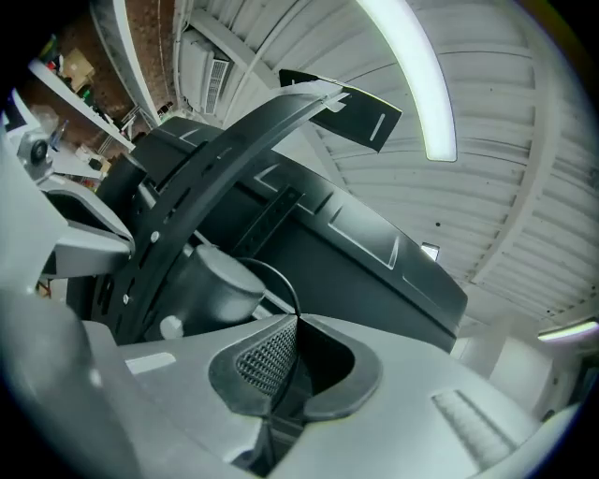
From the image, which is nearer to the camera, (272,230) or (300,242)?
(272,230)

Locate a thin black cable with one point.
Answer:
(272, 268)

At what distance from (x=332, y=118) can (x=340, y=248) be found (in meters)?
0.292

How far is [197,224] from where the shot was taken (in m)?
0.115

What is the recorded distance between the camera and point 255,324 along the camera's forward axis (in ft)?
0.284

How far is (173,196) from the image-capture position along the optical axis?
0.113m

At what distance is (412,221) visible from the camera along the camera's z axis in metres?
1.542

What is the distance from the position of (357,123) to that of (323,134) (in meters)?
1.534

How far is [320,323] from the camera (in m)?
0.092

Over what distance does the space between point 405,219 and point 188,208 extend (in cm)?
213.1

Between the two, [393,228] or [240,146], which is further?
[393,228]

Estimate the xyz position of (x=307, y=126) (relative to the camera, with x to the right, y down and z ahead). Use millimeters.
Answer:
(83, -1247, 1281)

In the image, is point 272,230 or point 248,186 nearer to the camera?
point 272,230

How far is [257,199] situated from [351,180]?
187.3cm

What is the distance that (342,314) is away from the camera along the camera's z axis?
176 millimetres

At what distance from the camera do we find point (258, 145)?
0.124m

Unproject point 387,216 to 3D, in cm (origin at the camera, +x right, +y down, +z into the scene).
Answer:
(124.6, -36.7, 180.5)

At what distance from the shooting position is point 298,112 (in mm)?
137
